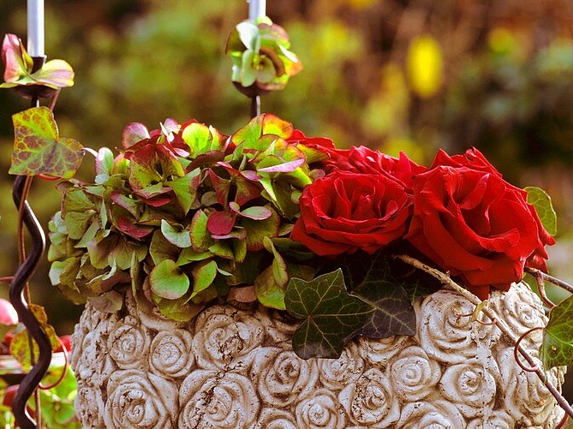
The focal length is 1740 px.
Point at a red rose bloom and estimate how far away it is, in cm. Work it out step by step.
Pixel: (475, 223)
Edges: (426, 171), (522, 275)
Apparent span = √((522 − 426)² + (275 − 171)²) = 142 px
True span ≈ 8.7 cm
Depth = focal length × true span / apparent span = 1740 × 8.7 / 142 = 106.6 cm
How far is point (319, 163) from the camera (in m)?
1.128
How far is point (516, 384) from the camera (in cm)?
107.5
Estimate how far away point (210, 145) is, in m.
1.131
